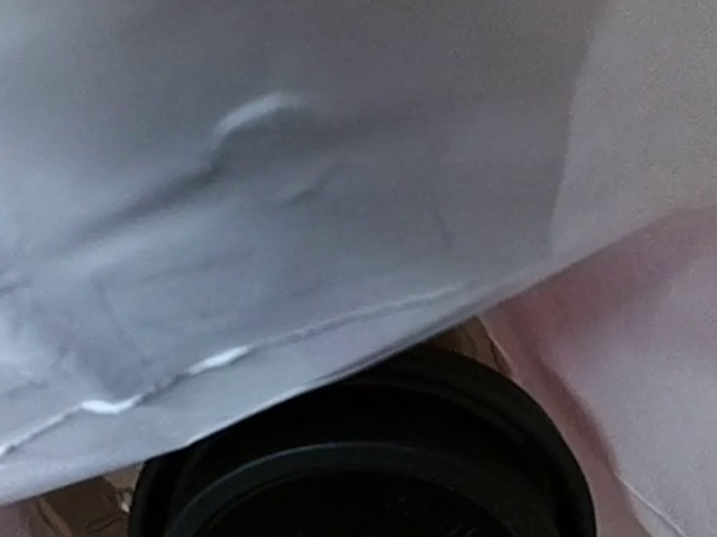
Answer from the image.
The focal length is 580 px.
sensor-to-point <309, 519> distance ... 8 cm
depth at point <455, 512> ... 8 cm
camera-to-point <405, 442> distance ... 8 cm
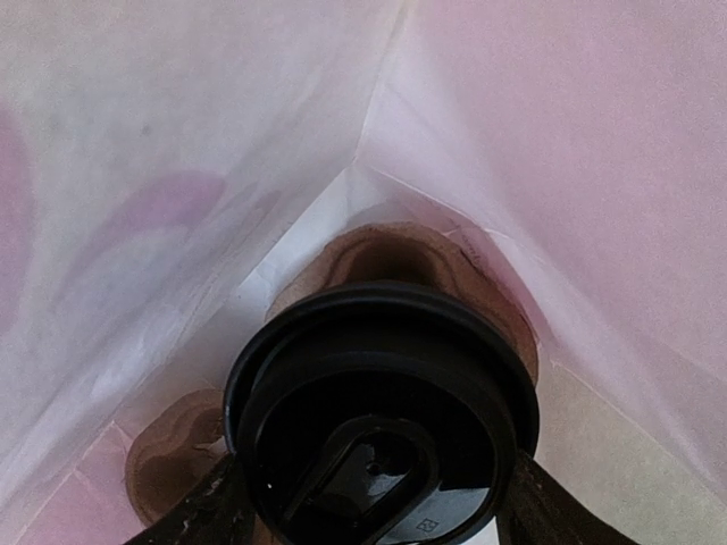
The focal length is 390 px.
sensor-to-point <590, 392> distance ... 19 cm
depth at point <514, 485> ... 8 cm
camera-to-point <670, 455> distance ... 18 cm
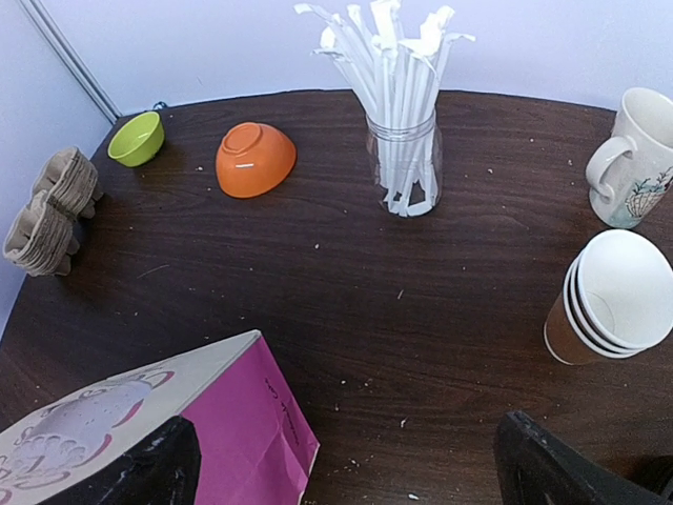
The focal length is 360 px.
sensor-to-point <309, 326> distance ... 35 cm
depth at point <123, 249> ... 46 cm
camera-to-point <43, 129> distance ... 55 cm
